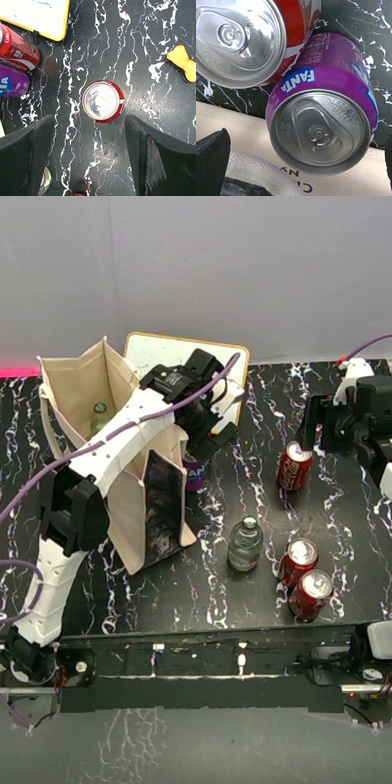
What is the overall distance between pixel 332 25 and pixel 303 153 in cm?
12.4

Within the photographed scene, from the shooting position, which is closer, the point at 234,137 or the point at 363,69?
the point at 363,69

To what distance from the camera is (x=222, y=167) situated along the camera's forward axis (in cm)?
14.0

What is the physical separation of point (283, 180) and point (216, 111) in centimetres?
11.8

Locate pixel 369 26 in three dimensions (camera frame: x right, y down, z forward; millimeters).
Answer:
(62, -59, 229)

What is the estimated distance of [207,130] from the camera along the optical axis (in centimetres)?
26.9

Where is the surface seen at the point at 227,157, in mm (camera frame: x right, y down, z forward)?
(-35, 31, 149)

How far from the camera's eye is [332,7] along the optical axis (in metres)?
0.23

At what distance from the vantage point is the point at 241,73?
0.461ft

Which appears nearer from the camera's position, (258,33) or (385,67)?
(258,33)

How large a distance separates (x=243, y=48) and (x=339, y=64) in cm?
5.5

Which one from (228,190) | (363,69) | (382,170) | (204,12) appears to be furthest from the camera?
(382,170)

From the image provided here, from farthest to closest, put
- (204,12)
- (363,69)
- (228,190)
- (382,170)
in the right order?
(382,170), (228,190), (363,69), (204,12)

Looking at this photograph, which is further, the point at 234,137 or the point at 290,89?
the point at 234,137

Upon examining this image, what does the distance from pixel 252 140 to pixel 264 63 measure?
14.8 centimetres

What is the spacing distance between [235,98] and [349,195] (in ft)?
0.46

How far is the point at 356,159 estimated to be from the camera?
15.3 centimetres

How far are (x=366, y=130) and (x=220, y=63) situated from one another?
8.2cm

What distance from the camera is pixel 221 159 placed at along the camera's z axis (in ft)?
0.45

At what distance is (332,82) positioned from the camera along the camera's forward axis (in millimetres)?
142

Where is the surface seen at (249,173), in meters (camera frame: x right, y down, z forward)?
(-0.032, 0.055, 0.204)

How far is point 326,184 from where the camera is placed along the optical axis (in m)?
0.24

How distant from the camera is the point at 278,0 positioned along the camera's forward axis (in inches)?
4.96
